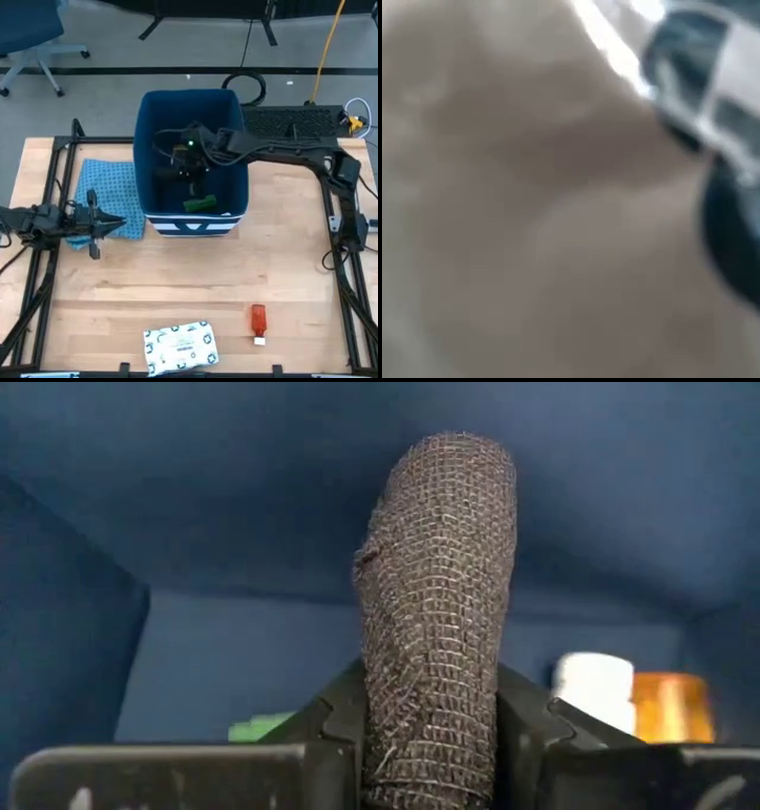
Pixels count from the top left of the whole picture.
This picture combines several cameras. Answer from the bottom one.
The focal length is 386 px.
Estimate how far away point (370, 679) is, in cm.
7.5
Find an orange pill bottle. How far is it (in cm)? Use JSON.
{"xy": [668, 705], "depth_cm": 20.0}
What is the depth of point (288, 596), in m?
0.23
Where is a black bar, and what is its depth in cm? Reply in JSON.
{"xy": [440, 560], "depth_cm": 7.6}
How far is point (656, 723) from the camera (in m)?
0.20
